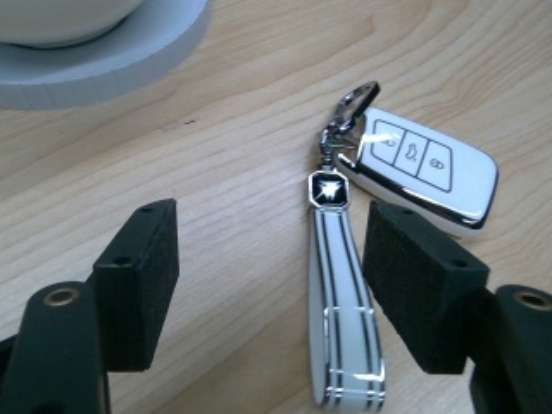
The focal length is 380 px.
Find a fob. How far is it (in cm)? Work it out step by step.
Pixel: (428, 173)
Opposite edges: (361, 140), (490, 205)
Size in the image = √((490 - 361)² + (205 - 140)²) = 144 px
True size ≈ 5.7 cm
Distance = focal length × true size / size in the image = 380 × 5.7 / 144 = 15.0 cm
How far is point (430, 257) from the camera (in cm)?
7.3
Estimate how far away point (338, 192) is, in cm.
15.2
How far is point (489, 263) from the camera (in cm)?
15.1
